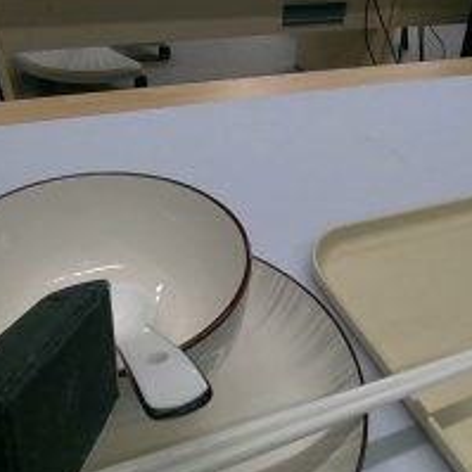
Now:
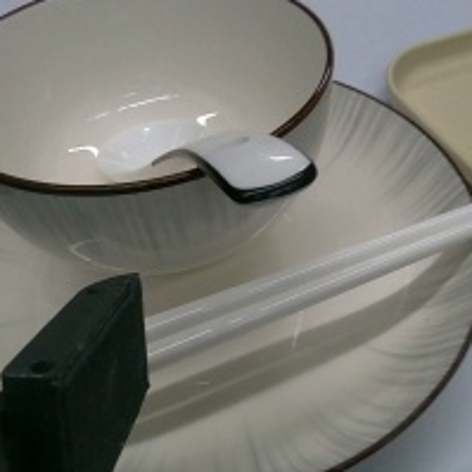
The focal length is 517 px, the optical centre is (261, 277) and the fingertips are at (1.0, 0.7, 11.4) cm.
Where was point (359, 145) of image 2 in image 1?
[279, 317]
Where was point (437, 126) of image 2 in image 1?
[348, 300]
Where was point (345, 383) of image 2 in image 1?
out of view
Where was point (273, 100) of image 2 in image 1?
[207, 290]
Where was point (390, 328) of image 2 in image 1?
out of view
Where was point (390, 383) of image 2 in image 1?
out of view
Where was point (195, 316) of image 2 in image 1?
out of view
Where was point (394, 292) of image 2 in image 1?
[294, 454]
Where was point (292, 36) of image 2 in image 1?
[223, 238]
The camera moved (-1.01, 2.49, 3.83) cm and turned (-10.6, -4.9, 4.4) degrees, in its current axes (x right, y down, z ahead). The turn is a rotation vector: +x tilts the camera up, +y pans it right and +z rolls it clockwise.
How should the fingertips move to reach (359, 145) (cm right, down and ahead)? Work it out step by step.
In image 1: (279, 317)
Lens distortion: small
Without the rotation = (279, 317) rotated by (10.6, 4.9, -4.4) degrees = (323, 218)
Disparity in y = 218 - 145 = 73 px
Pixels from centre = 218 - 277 = -59 px
Depth = (focal length * move down - pixels from centre * move ahead) / disparity = (517 * 2.49 - (-59) * 3.83) / 73 = (1287.33 - (-225.97)) / 73 = 1513.3 / 73 = 20.7 cm
Right of the camera = (x - centre x) * depth / focal length = (359 - 261) * 20.7 / 517 = 3.9 cm
Down from the camera = (y - centre y) * depth / focal length = (145 - 277) * 20.7 / 517 = -5.3 cm
Offset = (right, down, depth) - fingertips = (3.9, -5.3, 20.7) - (1.0, 0.7, 11.4) = (2.9, -6.0, 9.3) cm
Would closing now pinch that exact spot? no
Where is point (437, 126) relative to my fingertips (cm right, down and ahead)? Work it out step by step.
In image 1: (348, 300)
Lens distortion: small
Without the rotation = (348, 300) rotated by (10.6, 4.9, -4.4) degrees = (393, 195)
Disparity in y = 195 - 126 = 69 px
Pixels from centre = 195 - 277 = -82 px
Depth = (focal length * move down - pixels from centre * move ahead) / disparity = (517 * 2.49 - (-82) * 3.83) / 69 = (1287.33 - (-314.06)) / 69 = 1601.39 / 69 = 23.2 cm
Right of the camera = (x - centre x) * depth / focal length = (437 - 261) * 23.2 / 517 = 7.9 cm
Down from the camera = (y - centre y) * depth / focal length = (126 - 277) * 23.2 / 517 = -6.8 cm
Offset = (right, down, depth) - fingertips = (7.9, -6.8, 23.2) - (1.0, 0.7, 11.4) = (6.9, -7.5, 11.8) cm
Would closing now pinch that exact spot? no
